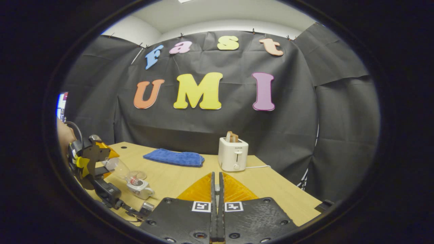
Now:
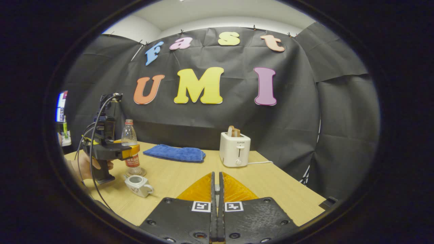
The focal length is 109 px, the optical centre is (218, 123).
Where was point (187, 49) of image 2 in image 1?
[186, 54]
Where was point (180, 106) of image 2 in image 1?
[179, 111]
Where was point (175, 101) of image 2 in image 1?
[175, 106]
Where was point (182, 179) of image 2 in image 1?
[181, 183]
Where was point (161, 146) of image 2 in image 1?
[161, 150]
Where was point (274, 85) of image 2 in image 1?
[273, 90]
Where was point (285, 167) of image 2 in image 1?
[283, 171]
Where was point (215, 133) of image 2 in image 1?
[214, 138]
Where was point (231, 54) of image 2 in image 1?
[230, 58]
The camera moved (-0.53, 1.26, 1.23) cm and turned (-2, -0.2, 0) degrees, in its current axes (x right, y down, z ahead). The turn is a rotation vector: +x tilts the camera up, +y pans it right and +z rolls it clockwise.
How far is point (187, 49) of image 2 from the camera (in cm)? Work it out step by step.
Match in image 1: (186, 54)
Lens distortion: too large to triangulate
Depth ~ 74.5 cm
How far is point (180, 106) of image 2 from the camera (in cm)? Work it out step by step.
Match in image 1: (179, 111)
Lens distortion: small
Corrected for the turn = (179, 111) rotated by (2, 0.2, 0) degrees = (179, 107)
Shift in x = 179 - 180 = -1 px, too small to triangulate
Depth ~ 73.1 cm
